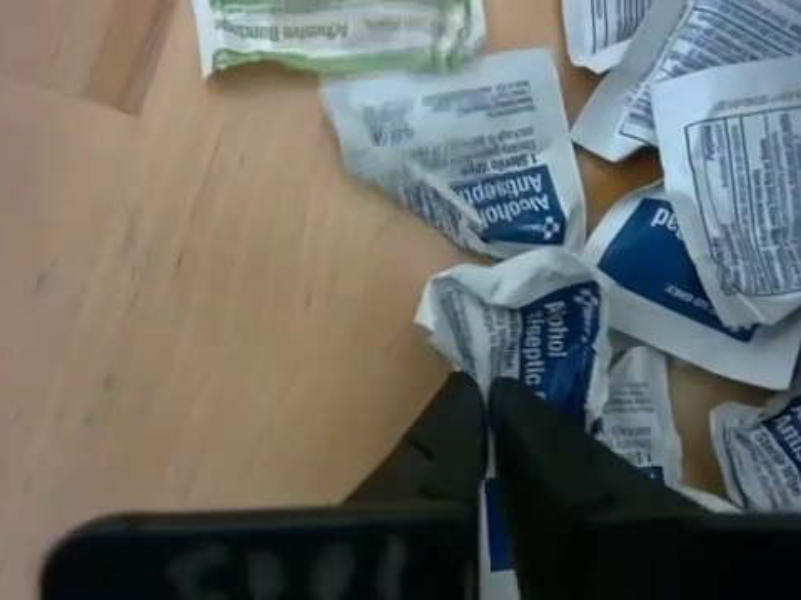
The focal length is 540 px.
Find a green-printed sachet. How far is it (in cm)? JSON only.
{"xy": [336, 30], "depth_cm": 10.3}
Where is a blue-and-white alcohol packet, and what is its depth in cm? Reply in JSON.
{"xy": [529, 334], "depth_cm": 10.4}
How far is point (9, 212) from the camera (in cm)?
9.3
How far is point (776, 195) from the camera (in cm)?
9.7
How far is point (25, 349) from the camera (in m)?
0.094
